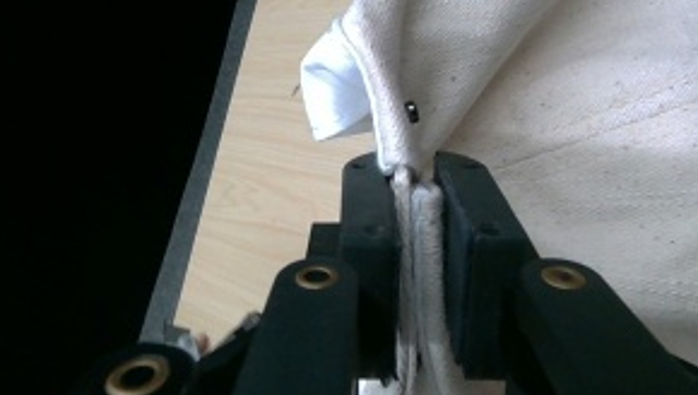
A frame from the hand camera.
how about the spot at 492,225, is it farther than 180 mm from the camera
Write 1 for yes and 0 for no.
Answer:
0
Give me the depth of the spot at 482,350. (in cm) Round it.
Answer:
8 cm
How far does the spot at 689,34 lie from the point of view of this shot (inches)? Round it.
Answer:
6 in
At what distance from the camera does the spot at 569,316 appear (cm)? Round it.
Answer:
6 cm
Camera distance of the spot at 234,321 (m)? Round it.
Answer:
0.60 m
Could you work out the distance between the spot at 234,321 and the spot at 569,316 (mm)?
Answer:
571 mm
